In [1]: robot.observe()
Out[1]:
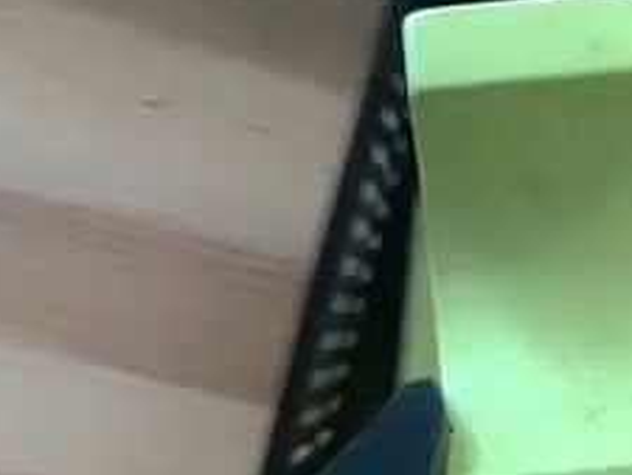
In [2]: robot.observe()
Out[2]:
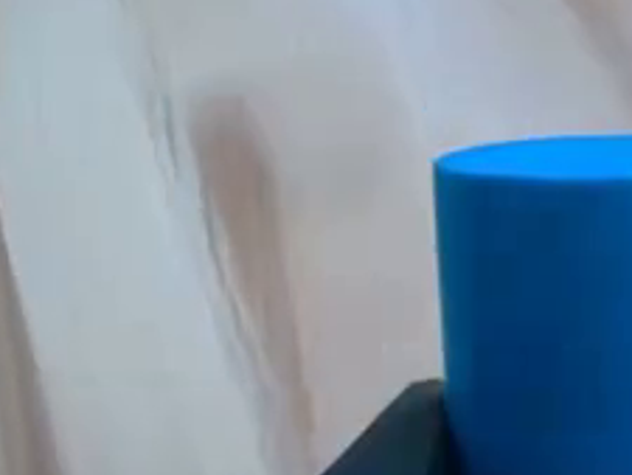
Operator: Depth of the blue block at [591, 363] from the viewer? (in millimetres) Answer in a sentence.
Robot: The photo places the blue block at [591, 363] at a depth of 78 millimetres.
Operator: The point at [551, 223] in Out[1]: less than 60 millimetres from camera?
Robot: No
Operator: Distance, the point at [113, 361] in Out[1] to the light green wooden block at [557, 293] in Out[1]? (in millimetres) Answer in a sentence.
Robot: The vector from the point at [113, 361] in Out[1] to the light green wooden block at [557, 293] in Out[1] has a length of 127 millimetres.
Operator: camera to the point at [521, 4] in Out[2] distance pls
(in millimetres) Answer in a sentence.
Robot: The depth of the point at [521, 4] in Out[2] is 179 millimetres.
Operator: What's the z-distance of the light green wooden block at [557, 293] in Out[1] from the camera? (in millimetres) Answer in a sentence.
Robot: The estimated depth of the light green wooden block at [557, 293] in Out[1] from the camera is 104 millimetres.
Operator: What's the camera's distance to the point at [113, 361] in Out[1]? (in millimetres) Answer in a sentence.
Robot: The distance from the camera to the point at [113, 361] in Out[1] is 207 millimetres.
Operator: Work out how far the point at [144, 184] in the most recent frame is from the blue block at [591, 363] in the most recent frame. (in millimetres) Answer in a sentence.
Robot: A straight line from the point at [144, 184] in the most recent frame to the blue block at [591, 363] in the most recent frame would be 134 millimetres long.
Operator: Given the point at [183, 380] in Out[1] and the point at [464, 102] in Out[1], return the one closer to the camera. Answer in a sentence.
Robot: In the depth comparison of the point at [183, 380] in Out[1] and the point at [464, 102] in Out[1], the closer one is the point at [464, 102] in Out[1].
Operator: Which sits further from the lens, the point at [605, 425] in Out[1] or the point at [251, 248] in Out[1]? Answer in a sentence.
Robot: Between the point at [251, 248] in Out[1] and the point at [605, 425] in Out[1], the greater distance from the camera belongs to the point at [251, 248] in Out[1].
